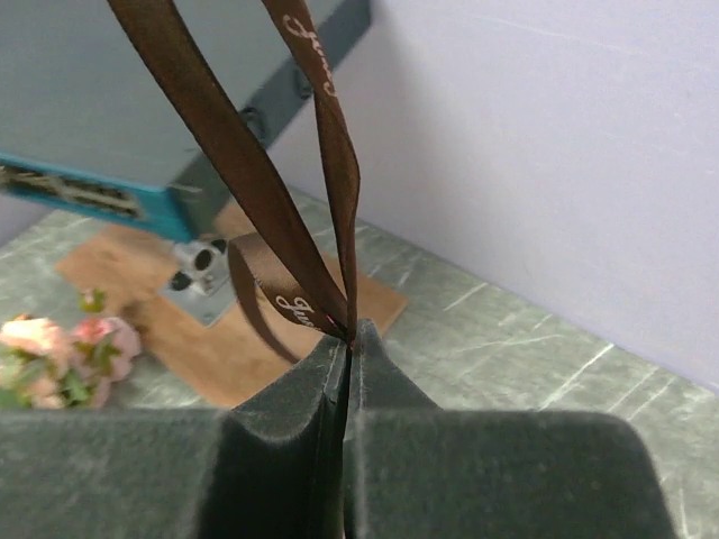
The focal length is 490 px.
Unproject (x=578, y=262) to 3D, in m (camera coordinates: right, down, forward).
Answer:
(0.214, -0.007, 0.470)

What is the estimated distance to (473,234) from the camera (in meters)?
0.543

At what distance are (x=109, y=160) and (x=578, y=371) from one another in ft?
1.492

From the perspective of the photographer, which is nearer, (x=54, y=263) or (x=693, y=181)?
(x=693, y=181)

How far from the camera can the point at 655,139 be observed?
34.3 cm

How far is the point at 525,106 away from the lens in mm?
394

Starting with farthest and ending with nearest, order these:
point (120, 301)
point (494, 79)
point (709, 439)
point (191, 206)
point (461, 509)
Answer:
point (120, 301), point (709, 439), point (494, 79), point (191, 206), point (461, 509)

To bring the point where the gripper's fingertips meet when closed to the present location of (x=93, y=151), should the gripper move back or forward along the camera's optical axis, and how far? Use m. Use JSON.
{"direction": "forward", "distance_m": 0.138}

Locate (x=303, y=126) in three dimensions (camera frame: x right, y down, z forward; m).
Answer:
(-0.068, -0.176, 0.600)

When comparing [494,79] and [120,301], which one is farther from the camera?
[120,301]

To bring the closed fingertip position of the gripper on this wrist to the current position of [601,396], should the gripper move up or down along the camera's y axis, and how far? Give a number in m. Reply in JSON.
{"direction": "down", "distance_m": 0.108}

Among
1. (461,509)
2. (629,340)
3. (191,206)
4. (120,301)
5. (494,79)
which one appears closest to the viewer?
(461,509)

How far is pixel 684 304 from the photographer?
0.420 metres

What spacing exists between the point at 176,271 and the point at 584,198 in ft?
1.598

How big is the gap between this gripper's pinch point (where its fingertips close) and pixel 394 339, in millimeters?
402

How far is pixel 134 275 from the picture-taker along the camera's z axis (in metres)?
0.643

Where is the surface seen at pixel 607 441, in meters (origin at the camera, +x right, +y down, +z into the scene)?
(0.016, 0.011, 0.032)

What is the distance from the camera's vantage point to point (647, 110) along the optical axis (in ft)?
1.091

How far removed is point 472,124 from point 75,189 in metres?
0.322

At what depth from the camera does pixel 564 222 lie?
44.9cm

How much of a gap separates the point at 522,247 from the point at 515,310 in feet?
0.264

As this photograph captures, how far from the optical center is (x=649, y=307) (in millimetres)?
446

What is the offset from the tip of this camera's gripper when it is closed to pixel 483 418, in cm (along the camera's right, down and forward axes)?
(1.0, -0.8, -11.6)

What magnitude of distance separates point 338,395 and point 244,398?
45.5cm

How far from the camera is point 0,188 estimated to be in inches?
13.06

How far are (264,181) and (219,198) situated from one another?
0.196 m

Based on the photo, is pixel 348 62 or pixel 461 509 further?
pixel 348 62
